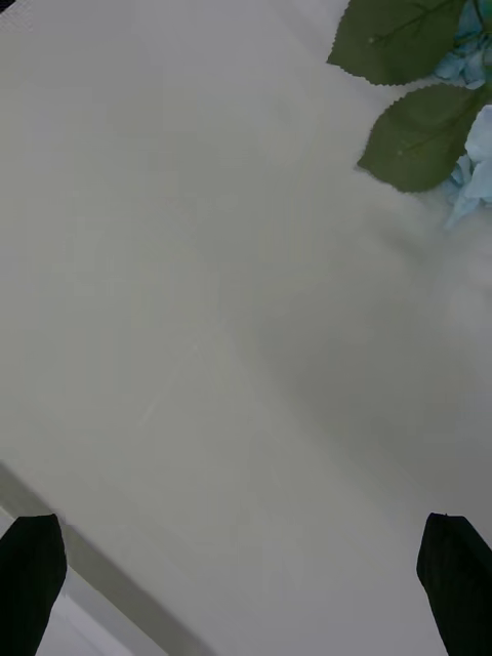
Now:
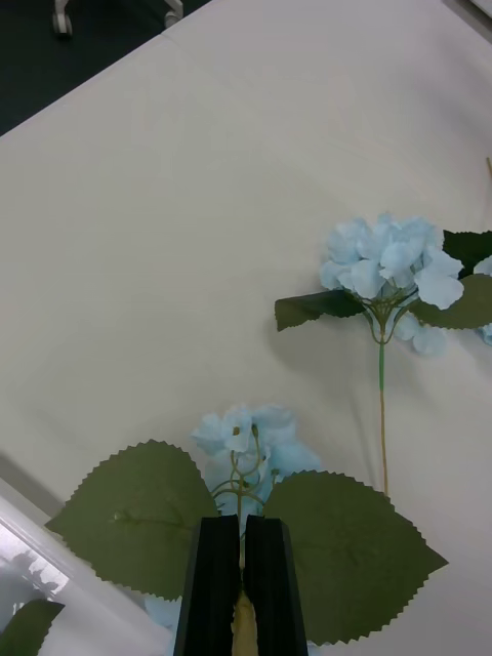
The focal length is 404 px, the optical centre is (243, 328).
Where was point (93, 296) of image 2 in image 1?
[72, 267]
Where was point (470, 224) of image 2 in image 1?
out of view
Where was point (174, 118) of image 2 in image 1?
[192, 12]
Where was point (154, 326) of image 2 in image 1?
[140, 309]
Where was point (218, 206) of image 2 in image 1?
[238, 151]
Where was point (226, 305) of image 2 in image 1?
[230, 288]
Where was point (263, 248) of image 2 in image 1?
[290, 213]
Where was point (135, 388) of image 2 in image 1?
[114, 381]
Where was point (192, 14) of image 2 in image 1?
out of view
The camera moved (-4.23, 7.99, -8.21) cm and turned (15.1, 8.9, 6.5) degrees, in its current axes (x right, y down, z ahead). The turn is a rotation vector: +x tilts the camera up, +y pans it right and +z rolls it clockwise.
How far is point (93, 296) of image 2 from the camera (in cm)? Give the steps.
Match in image 1: (72, 267)
Lens distortion: small
With the camera's turn undone = (72, 267) rotated by (-15.1, -8.9, -6.5) degrees = (-9, 399)
Parallax in y = 399 − 296 = 103 px
Pixels from centre = 399 − 328 = 71 px
Depth = (focal length × move down − pixels from centre × move ahead) ÷ parallax = (404 × 7.99 − 71 × (-8.21)) ÷ 103 = (3227.96 − (-582.91)) ÷ 103 = 3810.87 ÷ 103 = 37.0 cm
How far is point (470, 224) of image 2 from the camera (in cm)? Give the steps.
Match in image 1: out of view, so can't triangulate
Depth ≈ 52.1 cm
